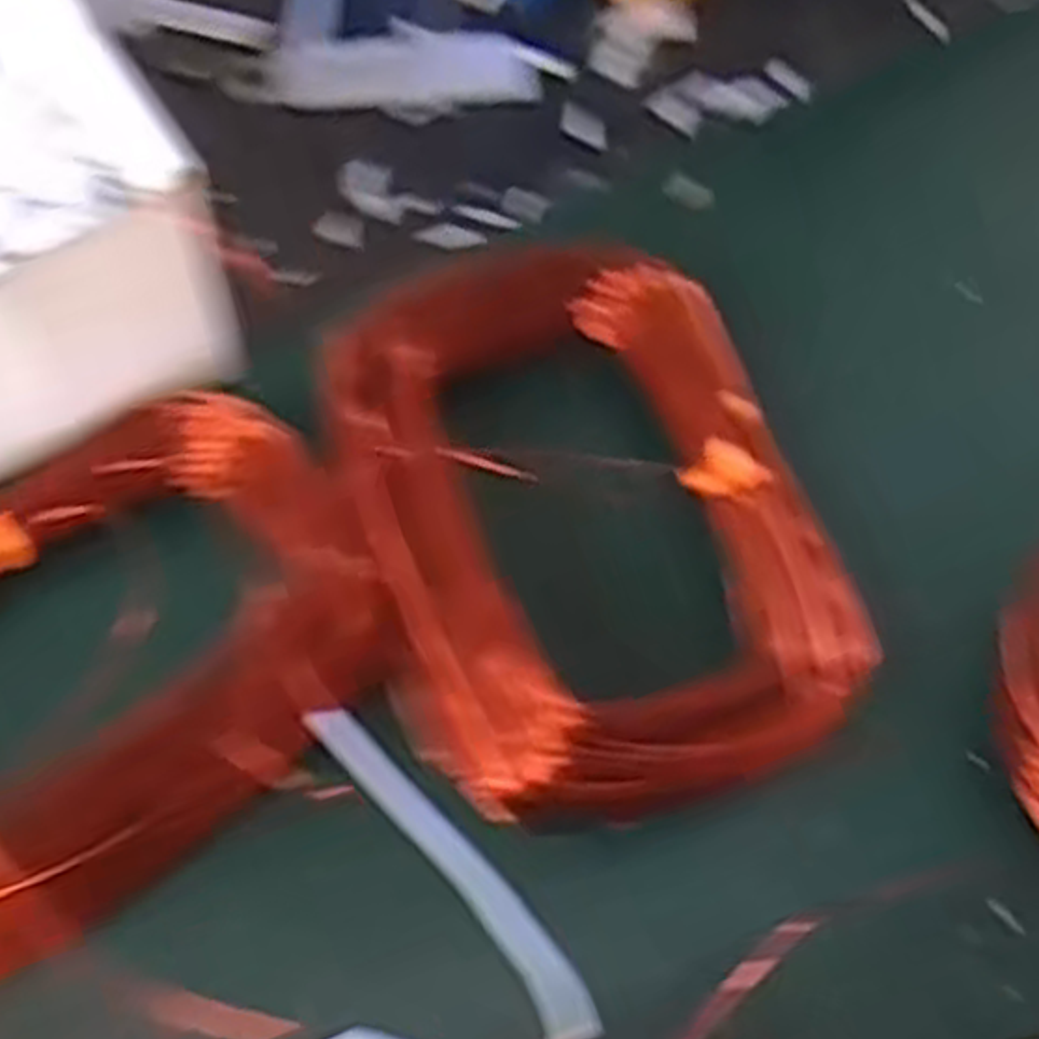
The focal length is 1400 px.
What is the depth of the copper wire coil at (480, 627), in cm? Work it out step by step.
Endpoints: (442, 266), (706, 796)
Real span ≈ 16.7 cm
Apparent span = sqrt((706 - 442)^2 + (796 - 266)^2) = 592 px
Distance = focal length * real span / apparent span = 1400 * 16.7 / 592 = 39.5 cm
